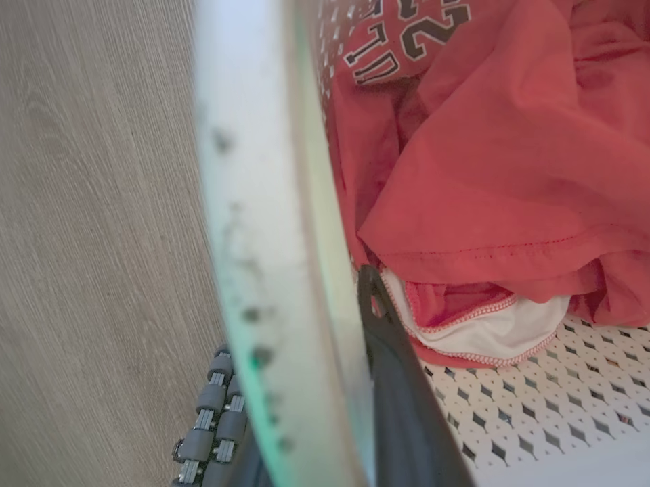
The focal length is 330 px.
If you measured straight from the surface at (79, 59) to the surface at (19, 298) with a ruler, what would you get?
[A] 7.7 cm
[B] 14.2 cm
[C] 26.3 cm
[C] 26.3 cm
If you measured straight from the surface at (130, 105) to the surface at (29, 429) with a ruler, what would you get?
[A] 41.3 cm
[B] 58.1 cm
[A] 41.3 cm
If you measured straight from the surface at (86, 283) to the surface at (36, 90) with a ruler, what would you get?
[A] 20.0 cm
[B] 30.7 cm
[A] 20.0 cm
closest to cam between the surface at (86, 283) and the surface at (79, 59)?
[A] the surface at (86, 283)
[B] the surface at (79, 59)
[B] the surface at (79, 59)
Is the distance from the camera to the surface at (36, 90) smaller than the distance from the camera to the surface at (19, 298)?
[A] No
[B] Yes
[B] Yes
Please report the distance between the lens and the surface at (7, 300).
[A] 56.0 cm
[B] 38.1 cm
[C] 82.2 cm
[B] 38.1 cm
